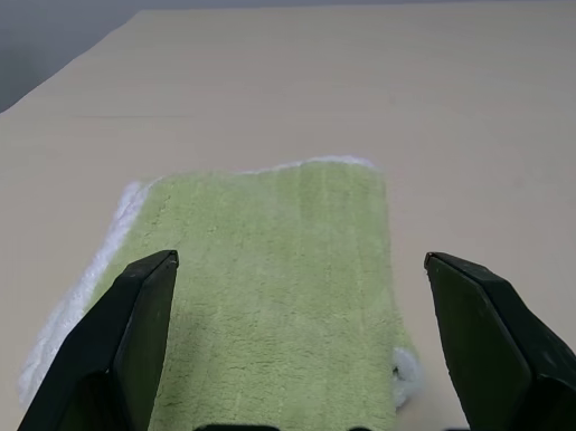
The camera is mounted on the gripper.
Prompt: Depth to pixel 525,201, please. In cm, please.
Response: 29.9

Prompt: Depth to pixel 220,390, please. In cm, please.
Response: 14.0

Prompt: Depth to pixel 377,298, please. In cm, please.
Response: 17.5

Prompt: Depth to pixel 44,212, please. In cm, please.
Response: 28.7

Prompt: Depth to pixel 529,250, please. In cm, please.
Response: 25.6

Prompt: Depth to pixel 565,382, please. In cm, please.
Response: 7.2

